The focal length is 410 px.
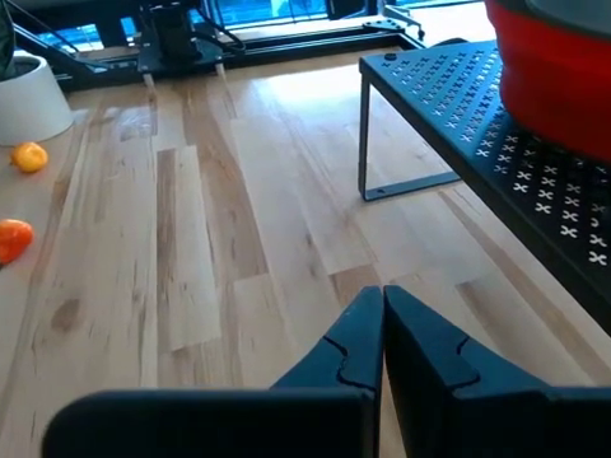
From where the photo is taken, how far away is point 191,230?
388mm

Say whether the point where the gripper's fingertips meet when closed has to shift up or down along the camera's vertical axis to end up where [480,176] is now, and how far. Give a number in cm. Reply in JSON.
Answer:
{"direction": "up", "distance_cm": 4.4}

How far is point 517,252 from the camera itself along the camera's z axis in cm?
33.1

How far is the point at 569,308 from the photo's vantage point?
28.5cm

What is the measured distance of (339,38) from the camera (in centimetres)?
71.4

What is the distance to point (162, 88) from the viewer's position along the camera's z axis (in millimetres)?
637

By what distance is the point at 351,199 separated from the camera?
0.40 m

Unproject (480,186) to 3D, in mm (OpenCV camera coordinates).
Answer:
(85, -21, 193)

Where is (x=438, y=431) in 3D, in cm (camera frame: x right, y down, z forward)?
(2.0, 3.1, 6.1)

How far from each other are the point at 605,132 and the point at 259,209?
0.30 metres

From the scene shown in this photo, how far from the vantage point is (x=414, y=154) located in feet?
1.49

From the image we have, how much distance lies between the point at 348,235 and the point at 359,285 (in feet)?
0.19

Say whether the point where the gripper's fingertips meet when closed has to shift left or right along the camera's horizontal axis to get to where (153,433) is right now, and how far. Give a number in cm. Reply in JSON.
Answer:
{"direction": "left", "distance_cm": 3.5}

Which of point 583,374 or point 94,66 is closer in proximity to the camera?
point 583,374

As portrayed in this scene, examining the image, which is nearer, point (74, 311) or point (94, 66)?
point (74, 311)

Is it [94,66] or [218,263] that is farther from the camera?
[94,66]

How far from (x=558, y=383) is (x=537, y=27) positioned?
220 millimetres

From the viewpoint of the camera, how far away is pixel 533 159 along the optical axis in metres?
0.20

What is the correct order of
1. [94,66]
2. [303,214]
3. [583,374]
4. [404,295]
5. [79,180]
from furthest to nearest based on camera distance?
[94,66] > [79,180] > [303,214] > [583,374] > [404,295]

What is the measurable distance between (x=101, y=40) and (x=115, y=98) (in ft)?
1.28

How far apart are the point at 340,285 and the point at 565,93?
20.7cm

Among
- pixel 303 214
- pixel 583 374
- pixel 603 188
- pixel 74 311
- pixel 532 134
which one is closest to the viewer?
pixel 603 188

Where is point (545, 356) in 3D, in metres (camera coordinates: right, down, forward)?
(0.161, 0.086, 0.260)

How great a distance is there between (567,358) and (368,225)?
0.19m

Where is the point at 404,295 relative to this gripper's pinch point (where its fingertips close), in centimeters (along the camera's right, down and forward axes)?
(0.2, -0.3, -1.1)

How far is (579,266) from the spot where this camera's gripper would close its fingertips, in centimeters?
8.9

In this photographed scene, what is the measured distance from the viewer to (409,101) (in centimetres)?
25.5
